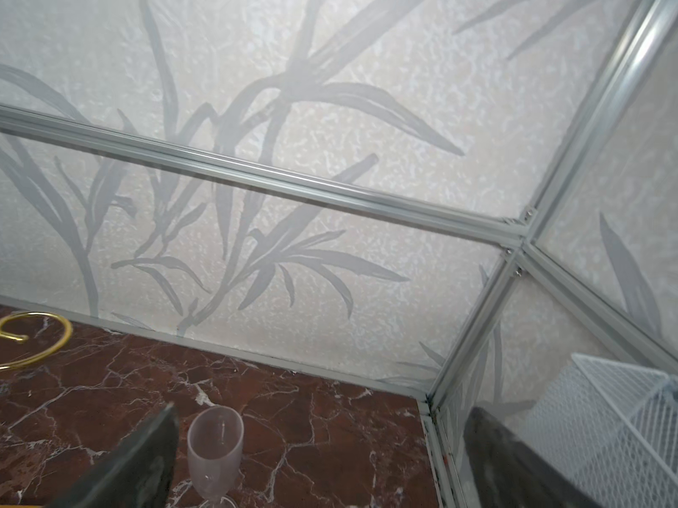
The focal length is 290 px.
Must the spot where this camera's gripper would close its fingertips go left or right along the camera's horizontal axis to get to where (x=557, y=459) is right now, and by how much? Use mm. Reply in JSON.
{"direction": "right", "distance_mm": 212}

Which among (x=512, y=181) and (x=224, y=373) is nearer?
(x=512, y=181)

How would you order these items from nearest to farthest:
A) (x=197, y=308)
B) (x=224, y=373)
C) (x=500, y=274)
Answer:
(x=500, y=274) → (x=224, y=373) → (x=197, y=308)

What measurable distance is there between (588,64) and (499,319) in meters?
0.377

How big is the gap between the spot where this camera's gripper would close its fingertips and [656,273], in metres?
0.418

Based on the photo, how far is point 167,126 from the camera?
0.454 meters

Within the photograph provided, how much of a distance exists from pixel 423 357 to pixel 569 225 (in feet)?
1.169

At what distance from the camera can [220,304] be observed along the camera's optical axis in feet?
1.988

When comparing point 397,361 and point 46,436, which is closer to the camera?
point 46,436

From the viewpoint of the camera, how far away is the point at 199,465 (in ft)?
0.857

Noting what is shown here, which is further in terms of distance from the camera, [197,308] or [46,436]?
[197,308]

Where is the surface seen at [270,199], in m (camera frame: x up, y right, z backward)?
(0.090, -0.124, -0.505)

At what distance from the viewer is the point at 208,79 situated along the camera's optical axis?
0.424 m

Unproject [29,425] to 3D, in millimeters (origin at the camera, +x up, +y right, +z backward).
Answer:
(-253, -488, -411)

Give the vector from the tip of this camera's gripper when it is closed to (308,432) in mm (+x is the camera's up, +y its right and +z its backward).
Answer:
(-254, -50, -424)

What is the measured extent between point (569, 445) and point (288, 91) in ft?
1.687

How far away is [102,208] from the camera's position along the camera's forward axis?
0.517m

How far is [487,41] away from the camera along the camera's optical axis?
0.401 m

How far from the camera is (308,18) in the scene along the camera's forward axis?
0.392m

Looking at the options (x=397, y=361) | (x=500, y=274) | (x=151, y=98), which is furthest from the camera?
(x=397, y=361)

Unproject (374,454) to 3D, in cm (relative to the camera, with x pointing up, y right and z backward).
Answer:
(-33.7, 6.1, -51.6)

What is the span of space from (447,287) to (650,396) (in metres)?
0.321

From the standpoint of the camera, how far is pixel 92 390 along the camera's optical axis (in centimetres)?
47.7

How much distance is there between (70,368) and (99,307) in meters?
0.153

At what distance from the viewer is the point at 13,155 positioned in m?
0.474

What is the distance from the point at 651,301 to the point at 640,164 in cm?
15.3

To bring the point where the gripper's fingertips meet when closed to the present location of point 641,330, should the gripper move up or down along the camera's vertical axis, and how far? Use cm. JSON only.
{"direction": "down", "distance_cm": 2.4}
